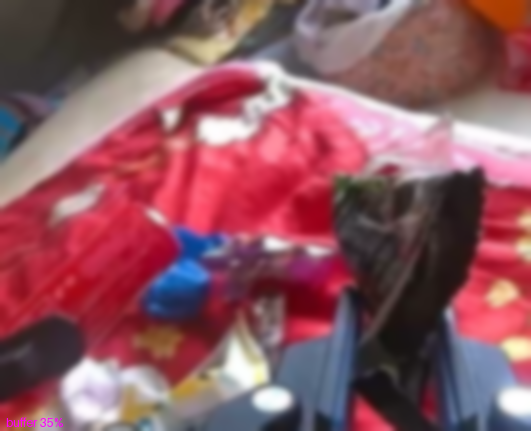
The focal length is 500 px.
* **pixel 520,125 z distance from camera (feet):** 4
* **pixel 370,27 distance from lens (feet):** 5
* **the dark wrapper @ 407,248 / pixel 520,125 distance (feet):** 4
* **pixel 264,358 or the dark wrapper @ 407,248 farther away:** pixel 264,358
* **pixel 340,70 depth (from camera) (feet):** 5
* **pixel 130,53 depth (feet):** 6
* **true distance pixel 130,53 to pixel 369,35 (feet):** 3
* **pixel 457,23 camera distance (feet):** 4
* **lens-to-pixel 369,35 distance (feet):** 5
